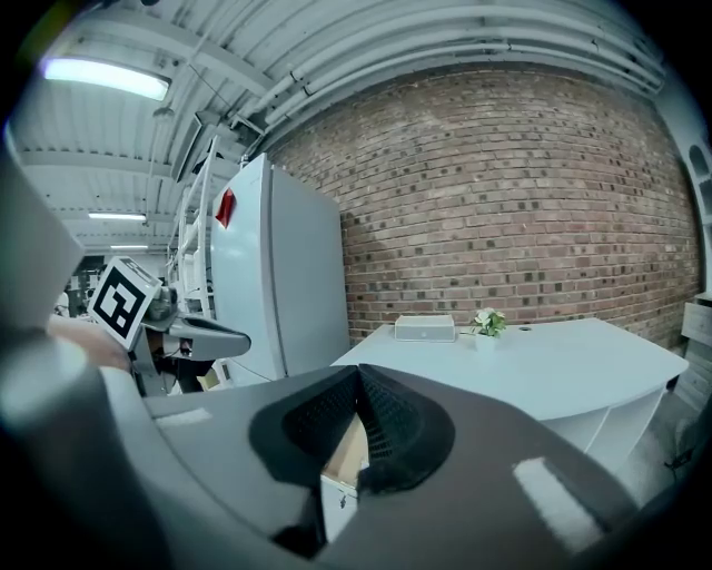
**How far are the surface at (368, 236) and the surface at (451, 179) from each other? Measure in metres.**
Roughly 0.551 m

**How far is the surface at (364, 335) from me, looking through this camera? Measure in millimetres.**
Roughly 1023 mm

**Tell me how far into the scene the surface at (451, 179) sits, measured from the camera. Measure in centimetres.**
Roughly 73.2 cm

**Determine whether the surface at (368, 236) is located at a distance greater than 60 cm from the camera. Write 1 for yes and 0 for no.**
1

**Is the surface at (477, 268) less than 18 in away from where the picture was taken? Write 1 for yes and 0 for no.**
0

